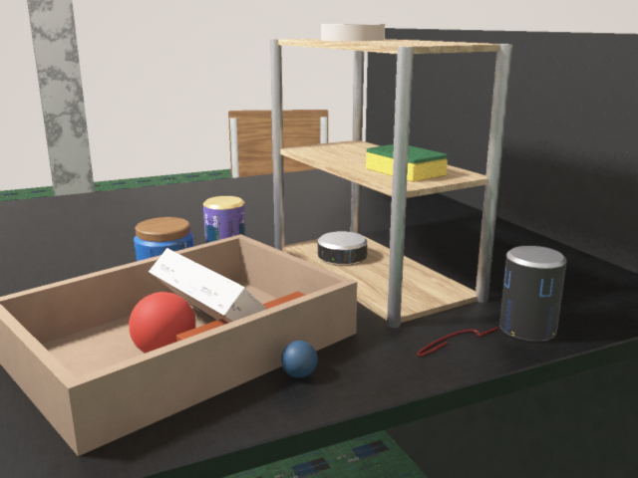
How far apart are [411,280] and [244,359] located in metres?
0.37

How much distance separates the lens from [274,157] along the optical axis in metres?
1.10

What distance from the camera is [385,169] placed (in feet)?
2.98

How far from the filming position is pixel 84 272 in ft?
3.48

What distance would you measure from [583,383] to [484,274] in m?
0.43

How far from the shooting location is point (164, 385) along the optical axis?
66.3 centimetres

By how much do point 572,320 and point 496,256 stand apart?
25.7 centimetres

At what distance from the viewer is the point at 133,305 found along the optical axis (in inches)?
35.36

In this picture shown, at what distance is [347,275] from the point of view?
3.367 ft

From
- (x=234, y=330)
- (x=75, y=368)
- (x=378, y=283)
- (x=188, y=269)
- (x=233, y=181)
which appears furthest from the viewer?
(x=233, y=181)

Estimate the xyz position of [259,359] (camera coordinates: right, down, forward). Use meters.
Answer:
(-0.069, 0.142, 0.746)

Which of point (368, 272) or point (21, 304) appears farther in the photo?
point (368, 272)

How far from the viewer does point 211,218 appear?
1006 millimetres

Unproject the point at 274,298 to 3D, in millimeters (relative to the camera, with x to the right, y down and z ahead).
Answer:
(-67, 89, 955)

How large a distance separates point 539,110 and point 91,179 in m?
1.48

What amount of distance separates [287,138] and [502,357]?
6.666 feet

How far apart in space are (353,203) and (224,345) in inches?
22.16

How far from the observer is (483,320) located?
0.89 m

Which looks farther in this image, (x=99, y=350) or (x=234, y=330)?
(x=99, y=350)

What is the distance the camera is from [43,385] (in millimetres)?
652

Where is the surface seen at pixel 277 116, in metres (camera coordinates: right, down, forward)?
(-0.070, -0.207, 1.071)

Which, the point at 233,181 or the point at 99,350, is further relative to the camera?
the point at 233,181

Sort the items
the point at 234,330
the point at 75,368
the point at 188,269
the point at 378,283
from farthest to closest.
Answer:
the point at 378,283 → the point at 188,269 → the point at 75,368 → the point at 234,330
